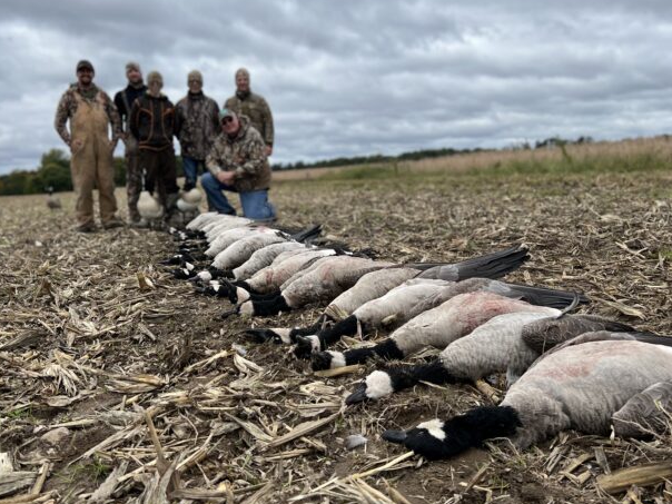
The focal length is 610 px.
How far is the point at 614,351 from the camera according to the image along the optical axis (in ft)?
9.68

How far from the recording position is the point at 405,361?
12.5 feet

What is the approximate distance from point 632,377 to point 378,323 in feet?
6.27

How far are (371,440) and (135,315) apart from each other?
112 inches

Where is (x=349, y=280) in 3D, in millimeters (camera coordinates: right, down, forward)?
(120, 251, 5227)

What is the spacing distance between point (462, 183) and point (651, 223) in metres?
11.6

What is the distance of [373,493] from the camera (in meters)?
2.38

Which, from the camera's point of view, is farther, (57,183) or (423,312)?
(57,183)

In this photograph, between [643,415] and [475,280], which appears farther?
[475,280]

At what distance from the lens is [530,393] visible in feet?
9.27

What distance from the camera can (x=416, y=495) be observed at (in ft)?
8.00

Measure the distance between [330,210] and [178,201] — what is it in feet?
9.87

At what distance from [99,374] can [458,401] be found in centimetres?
230

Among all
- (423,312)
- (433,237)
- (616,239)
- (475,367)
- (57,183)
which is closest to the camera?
(475,367)

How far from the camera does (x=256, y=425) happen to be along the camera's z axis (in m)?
3.08

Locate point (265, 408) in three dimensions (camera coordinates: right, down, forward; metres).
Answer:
(-0.38, 0.85, 3.26)

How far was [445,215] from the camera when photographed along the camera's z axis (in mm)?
9635

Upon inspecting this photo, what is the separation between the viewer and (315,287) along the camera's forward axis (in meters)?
5.23

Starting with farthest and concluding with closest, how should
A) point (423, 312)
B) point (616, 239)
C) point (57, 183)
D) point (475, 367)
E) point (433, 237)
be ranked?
point (57, 183)
point (433, 237)
point (616, 239)
point (423, 312)
point (475, 367)

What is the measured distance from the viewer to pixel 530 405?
2.77 m

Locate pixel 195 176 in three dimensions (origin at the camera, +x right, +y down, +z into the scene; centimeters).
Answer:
(-269, -144, 1160)

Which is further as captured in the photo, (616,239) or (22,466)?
(616,239)

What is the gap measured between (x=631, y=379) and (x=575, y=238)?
396 centimetres
